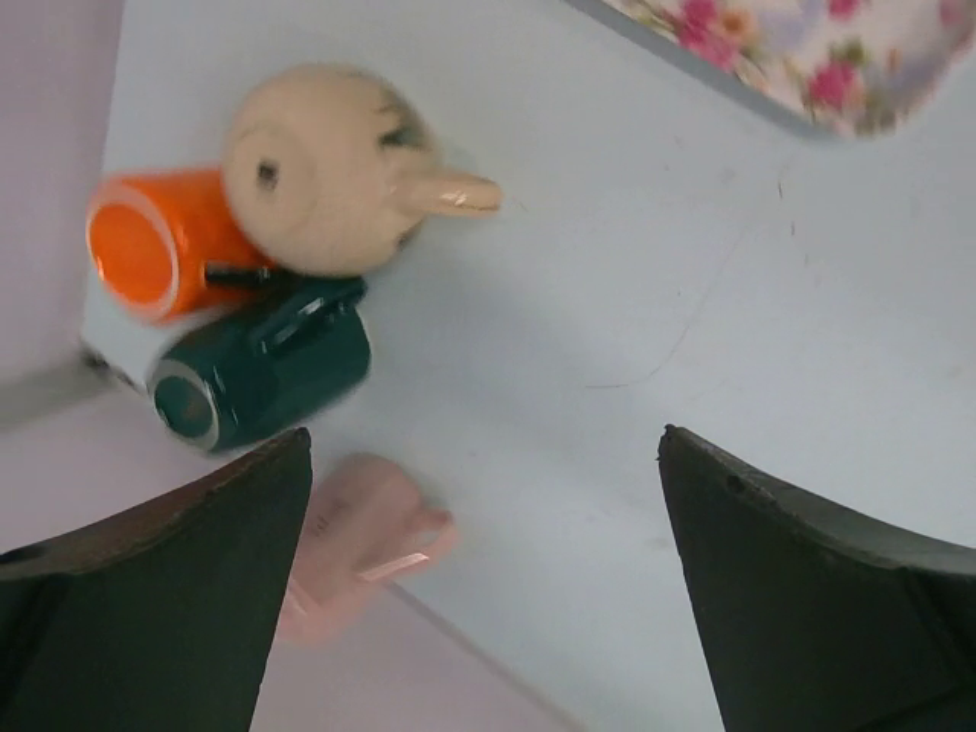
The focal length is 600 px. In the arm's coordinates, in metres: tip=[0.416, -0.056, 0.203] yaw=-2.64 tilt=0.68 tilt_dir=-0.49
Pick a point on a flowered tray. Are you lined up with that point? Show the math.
Flowered tray: at (851, 64)
Where the gripper would land if it went straight down: (635, 295)
Offset right in the image ≈ 0.084 m
Offset up in the image ≈ 0.105 m
Image right, in the arm's axes = (cos(yaw), sin(yaw)) = (cos(-2.64), sin(-2.64)) = (-0.877, -0.481)
Image up, in the arm's axes = (-sin(yaw), cos(yaw)) = (0.481, -0.877)
Move = offset right * image right + offset up * image up = 0.084 * (-0.877, -0.481) + 0.105 * (0.481, -0.877) = (-0.023, -0.132) m
New position = tip + move = (0.416, -0.056) + (-0.023, -0.132) = (0.393, -0.188) m
Length of the move = sqrt((-0.023)^2 + (-0.132)^2) = 0.134 m
Lined up (within 0.02 m)? 0.134 >= 0.02, so no
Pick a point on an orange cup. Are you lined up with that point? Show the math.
Orange cup: at (157, 227)
Where the gripper would land if it went straight down: (635, 295)
Offset right in the image ≈ -0.234 m
Offset up in the image ≈ 0.037 m
Image right, in the arm's axes = (cos(yaw), sin(yaw)) = (cos(-2.64), sin(-2.64)) = (-0.877, -0.481)
Image up, in the arm's axes = (-sin(yaw), cos(yaw)) = (0.481, -0.877)
Move = offset right * image right + offset up * image up = -0.234 * (-0.877, -0.481) + 0.037 * (0.481, -0.877) = (0.223, 0.080) m
New position = tip + move = (0.416, -0.056) + (0.223, 0.080) = (0.639, 0.024) m
Length of the move = sqrt(0.223^2 + 0.080^2) = 0.237 m
Lined up (within 0.02 m)? 0.237 >= 0.02, so no
